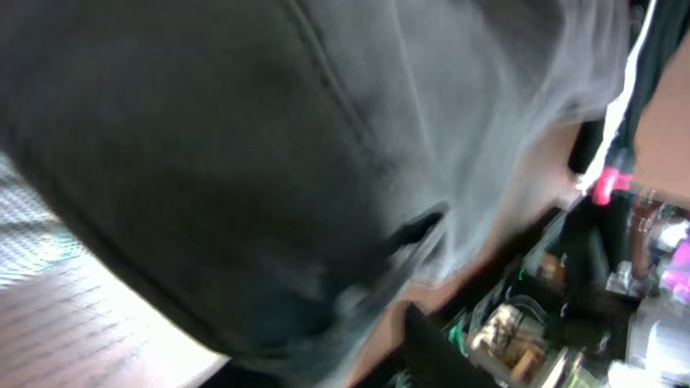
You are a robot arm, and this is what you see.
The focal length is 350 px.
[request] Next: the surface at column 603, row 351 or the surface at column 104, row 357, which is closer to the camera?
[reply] The surface at column 104, row 357.
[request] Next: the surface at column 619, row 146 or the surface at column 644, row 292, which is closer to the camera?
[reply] The surface at column 644, row 292.
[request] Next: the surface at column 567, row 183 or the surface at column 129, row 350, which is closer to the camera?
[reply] The surface at column 129, row 350.
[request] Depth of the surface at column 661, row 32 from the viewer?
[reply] 50.3 cm.
